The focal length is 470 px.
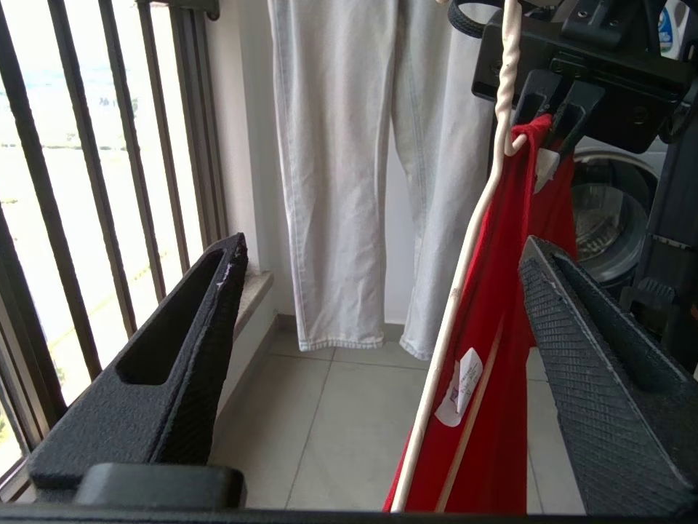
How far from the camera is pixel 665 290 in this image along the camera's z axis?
0.538 m

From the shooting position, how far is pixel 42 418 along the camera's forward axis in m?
0.846

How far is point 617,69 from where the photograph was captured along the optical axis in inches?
10.32

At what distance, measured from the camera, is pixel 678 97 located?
261mm

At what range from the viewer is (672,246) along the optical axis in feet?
1.715

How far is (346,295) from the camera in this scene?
0.971 metres

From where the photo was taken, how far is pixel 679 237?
51.3 centimetres

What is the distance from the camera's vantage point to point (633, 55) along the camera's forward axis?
26.2 cm
